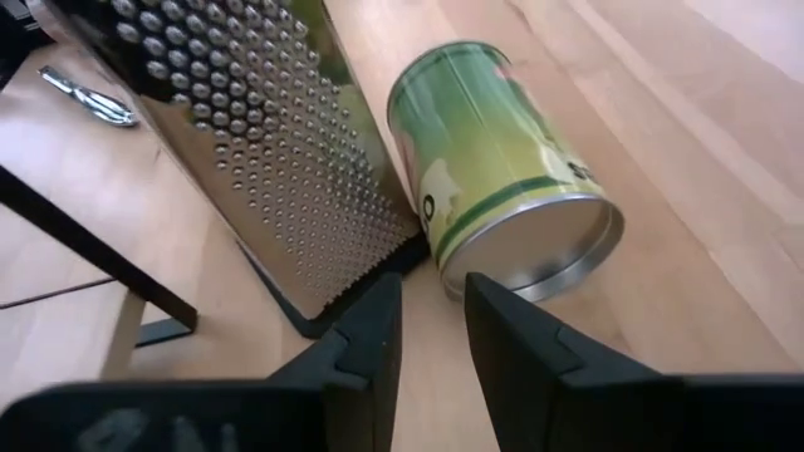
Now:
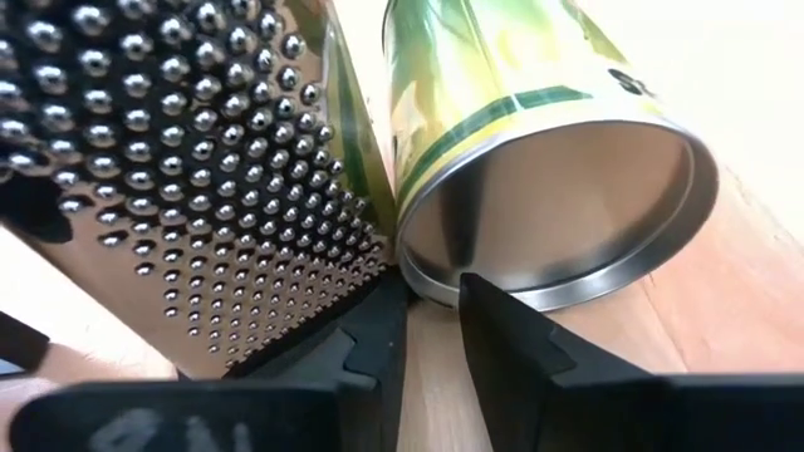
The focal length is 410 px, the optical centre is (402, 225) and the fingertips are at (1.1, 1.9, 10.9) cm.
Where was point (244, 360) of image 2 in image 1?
[332, 302]
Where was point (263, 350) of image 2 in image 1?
[341, 296]
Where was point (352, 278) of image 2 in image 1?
[388, 246]
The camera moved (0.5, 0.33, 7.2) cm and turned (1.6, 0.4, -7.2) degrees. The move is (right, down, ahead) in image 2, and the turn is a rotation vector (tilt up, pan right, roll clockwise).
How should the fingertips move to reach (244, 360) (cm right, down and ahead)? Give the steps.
Same point in image 1: (332, 302)
Lens distortion: small
With the camera's turn undone = (332, 302) rotated by (-1.6, -0.4, 7.2) degrees = (319, 304)
Disparity in x = 319 - 244 = 75 px
Pixels from centre = 319 - 402 = -83 px
Depth = (focal length * move right - pixels from centre * move ahead) / disparity = (410 * 0.5 - (-83) * 7.2) / 75 = (205 - (-597.6)) / 75 = 802.6 / 75 = 10.7 cm
Right of the camera = (x - centre x) * depth / focal length = (244 - 402) * 10.7 / 410 = -4.1 cm
Down from the camera = (y - centre y) * depth / focal length = (360 - 225) * 10.7 / 410 = 3.5 cm
Offset = (right, down, depth) - fingertips = (-4.1, 3.5, 10.7) - (1.1, 1.9, 10.9) = (-5.2, 1.6, -0.2) cm
Between the fingers? no
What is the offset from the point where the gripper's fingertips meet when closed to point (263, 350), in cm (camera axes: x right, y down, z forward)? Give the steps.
Same point in image 1: (341, 296)
Lens distortion: small
With the camera's turn undone = (341, 296) rotated by (-1.6, -0.4, 7.2) degrees = (329, 299)
Disparity in x = 329 - 263 = 66 px
Pixels from centre = 329 - 402 = -73 px
Depth = (focal length * move right - pixels from centre * move ahead) / disparity = (410 * 0.5 - (-73) * 7.2) / 66 = (205 - (-525.6)) / 66 = 730.6 / 66 = 11.1 cm
Right of the camera = (x - centre x) * depth / focal length = (263 - 402) * 11.1 / 410 = -3.8 cm
Down from the camera = (y - centre y) * depth / focal length = (350 - 225) * 11.1 / 410 = 3.4 cm
Offset = (right, down, depth) - fingertips = (-3.8, 3.4, 11.1) - (1.1, 1.9, 10.9) = (-4.9, 1.5, 0.2) cm
Between the fingers? maybe
